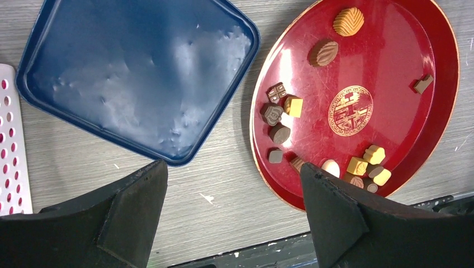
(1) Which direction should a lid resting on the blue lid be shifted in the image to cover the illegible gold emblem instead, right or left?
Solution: right
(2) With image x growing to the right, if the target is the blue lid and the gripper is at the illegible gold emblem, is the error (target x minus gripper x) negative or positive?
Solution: negative
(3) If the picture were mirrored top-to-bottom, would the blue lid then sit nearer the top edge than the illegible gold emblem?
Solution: no
